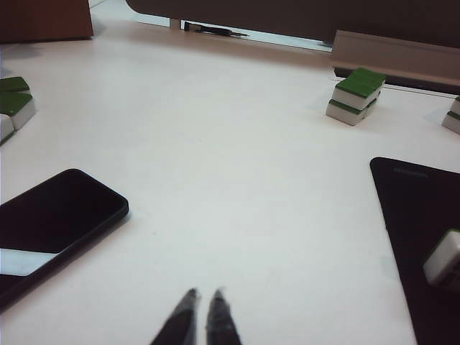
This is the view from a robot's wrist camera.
### Euclidean distance, fingertips → the phone seen at (x=51, y=226)? Give it in centimetres. Answer in a sentence.
From the end effector fingertips to the phone seen at (x=51, y=226) it is 18.9 centimeters.

